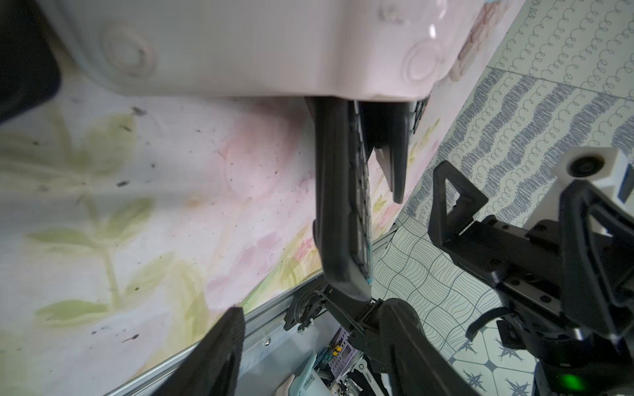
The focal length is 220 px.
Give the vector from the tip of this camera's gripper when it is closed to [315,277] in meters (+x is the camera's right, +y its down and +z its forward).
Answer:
(0.003, 0.064, 0.226)

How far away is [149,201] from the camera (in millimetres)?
102

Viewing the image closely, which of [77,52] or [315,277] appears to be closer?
[77,52]

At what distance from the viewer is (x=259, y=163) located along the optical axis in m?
0.137

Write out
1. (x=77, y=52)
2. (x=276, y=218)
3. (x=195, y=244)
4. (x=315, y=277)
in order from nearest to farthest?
(x=77, y=52) → (x=195, y=244) → (x=276, y=218) → (x=315, y=277)

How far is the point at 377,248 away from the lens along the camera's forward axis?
0.566 metres

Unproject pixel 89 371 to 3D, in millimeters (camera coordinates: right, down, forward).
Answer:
(-126, 95, 126)

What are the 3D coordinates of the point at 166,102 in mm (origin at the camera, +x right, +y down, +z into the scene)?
(-58, -33, 87)

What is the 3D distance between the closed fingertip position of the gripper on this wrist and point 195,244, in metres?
0.083

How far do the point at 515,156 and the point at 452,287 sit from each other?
1.018ft

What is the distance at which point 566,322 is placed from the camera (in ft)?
0.491

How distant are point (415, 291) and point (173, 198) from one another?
64.7 cm

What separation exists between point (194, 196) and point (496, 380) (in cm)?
72.7

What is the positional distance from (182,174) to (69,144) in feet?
0.124

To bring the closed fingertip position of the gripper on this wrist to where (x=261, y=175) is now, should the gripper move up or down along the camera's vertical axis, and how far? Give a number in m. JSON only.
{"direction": "up", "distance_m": 0.061}

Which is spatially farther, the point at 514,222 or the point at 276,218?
the point at 514,222

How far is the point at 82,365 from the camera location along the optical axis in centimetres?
12.0

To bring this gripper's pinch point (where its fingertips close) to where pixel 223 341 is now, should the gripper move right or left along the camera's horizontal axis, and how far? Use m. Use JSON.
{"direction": "left", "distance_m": 0.031}

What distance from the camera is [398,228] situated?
0.615 metres

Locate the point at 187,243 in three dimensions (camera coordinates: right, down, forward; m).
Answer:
(-0.073, 0.028, 0.129)

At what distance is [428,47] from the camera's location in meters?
0.067

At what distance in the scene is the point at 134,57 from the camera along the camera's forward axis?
0.201 ft

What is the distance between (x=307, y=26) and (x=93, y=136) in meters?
0.080

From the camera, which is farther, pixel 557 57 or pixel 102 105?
pixel 557 57

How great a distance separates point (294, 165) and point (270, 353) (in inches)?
12.05

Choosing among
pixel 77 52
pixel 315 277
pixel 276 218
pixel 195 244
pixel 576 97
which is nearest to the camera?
pixel 77 52

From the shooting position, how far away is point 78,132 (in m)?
0.074
